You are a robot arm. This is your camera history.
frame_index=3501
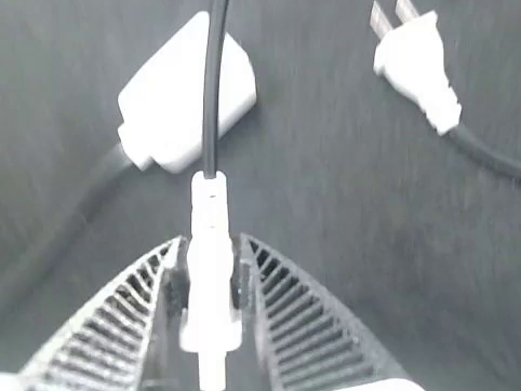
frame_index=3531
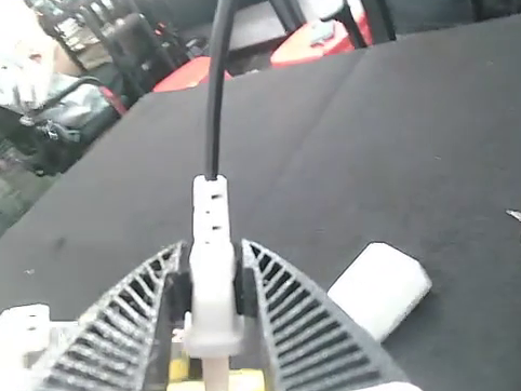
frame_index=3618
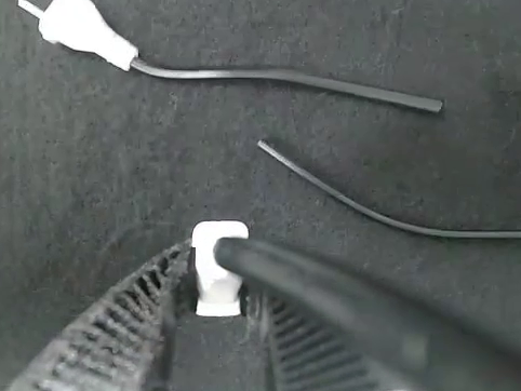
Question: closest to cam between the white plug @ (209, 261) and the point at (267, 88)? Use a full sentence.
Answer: In the comparison between the white plug @ (209, 261) and the point at (267, 88), the closer to the camera is the white plug @ (209, 261).

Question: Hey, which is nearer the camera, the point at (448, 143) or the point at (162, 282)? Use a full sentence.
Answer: Between the point at (162, 282) and the point at (448, 143), the nearer to the camera turns out to be the point at (162, 282).

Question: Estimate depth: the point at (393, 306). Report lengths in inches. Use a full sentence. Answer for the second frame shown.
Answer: The estimated depth of the point at (393, 306) from the camera is 9 inches.

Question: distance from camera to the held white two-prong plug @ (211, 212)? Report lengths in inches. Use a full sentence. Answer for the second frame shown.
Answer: The held white two-prong plug @ (211, 212) has a depth from the camera of 5 inches.

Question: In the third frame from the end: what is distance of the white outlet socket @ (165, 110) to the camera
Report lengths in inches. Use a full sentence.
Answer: Looking through the camera, the white outlet socket @ (165, 110) is about 8 inches away.

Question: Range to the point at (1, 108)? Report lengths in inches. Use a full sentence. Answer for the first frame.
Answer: The point at (1, 108) sits 9 inches from the camera.

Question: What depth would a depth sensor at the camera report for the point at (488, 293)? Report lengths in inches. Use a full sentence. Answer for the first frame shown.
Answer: From where the picture was taken, the point at (488, 293) is about 7 inches away.

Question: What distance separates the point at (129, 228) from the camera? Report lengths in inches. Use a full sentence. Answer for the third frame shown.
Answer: The distance between the camera and the point at (129, 228) comes out to 8 inches.

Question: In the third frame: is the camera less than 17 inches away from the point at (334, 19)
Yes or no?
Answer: yes

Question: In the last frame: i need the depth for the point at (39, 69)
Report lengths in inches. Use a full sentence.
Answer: In camera coordinates, the point at (39, 69) has a depth of 8 inches.

